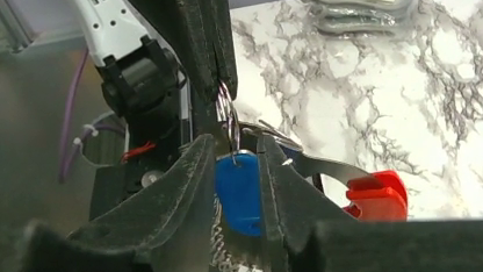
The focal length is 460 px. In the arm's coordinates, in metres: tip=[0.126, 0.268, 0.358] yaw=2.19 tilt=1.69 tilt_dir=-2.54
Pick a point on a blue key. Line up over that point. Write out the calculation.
Blue key: at (236, 178)
Going straight down, the gripper lands at: (236, 150)
Gap right in the image ≈ 0.000 m
Gap up in the image ≈ -0.009 m
Image right, in the arm's axes = (cos(yaw), sin(yaw)) = (cos(2.19), sin(2.19)) = (-0.580, 0.814)
Image up, in the arm's axes = (-sin(yaw), cos(yaw)) = (-0.814, -0.580)
Move = gap right * image right + gap up * image up = 0.000 * (-0.580, 0.814) + (-0.009) * (-0.814, -0.580) = (0.007, 0.005) m
Target = tip + move = (0.126, 0.268) + (0.007, 0.005) = (0.133, 0.273) m
Length of the move = sqrt(0.007^2 + 0.005^2) = 0.009 m
Already lined up (within 0.02 m)? 0.009 < 0.02, so yes
